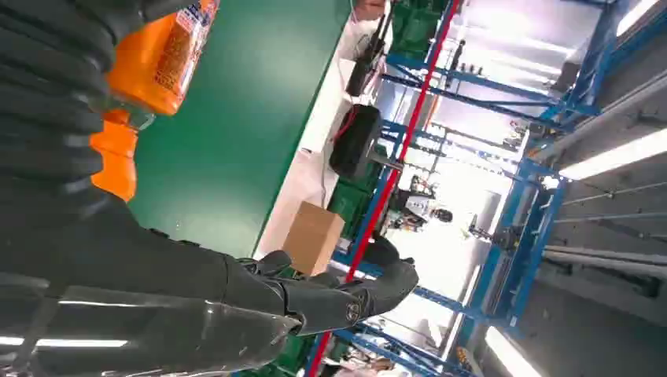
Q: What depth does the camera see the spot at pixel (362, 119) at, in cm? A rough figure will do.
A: It's 122 centimetres away.
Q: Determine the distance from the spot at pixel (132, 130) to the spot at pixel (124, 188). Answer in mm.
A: The distance is about 57 millimetres.
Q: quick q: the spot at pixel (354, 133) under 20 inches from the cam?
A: No
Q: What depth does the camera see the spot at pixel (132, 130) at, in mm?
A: Maybe 334 millimetres.
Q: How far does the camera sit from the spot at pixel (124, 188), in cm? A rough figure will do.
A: Maybe 33 centimetres.
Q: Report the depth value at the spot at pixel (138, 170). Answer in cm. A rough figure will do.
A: It's about 42 centimetres away.
